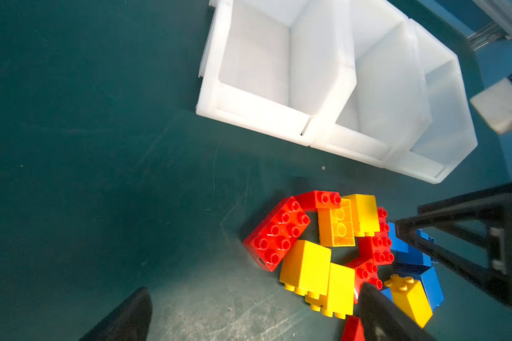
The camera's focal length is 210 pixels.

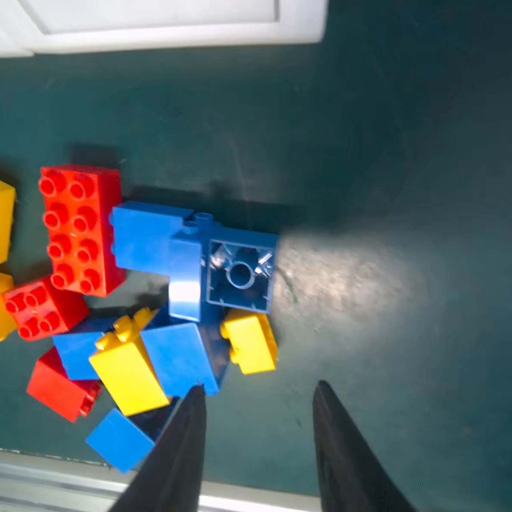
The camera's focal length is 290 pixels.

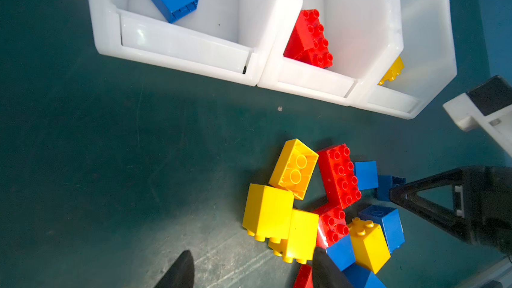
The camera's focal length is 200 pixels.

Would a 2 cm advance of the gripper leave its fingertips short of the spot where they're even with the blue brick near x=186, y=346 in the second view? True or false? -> True
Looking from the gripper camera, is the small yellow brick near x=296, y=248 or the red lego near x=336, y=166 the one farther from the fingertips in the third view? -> The red lego
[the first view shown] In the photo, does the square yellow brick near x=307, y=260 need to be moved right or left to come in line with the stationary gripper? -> Left
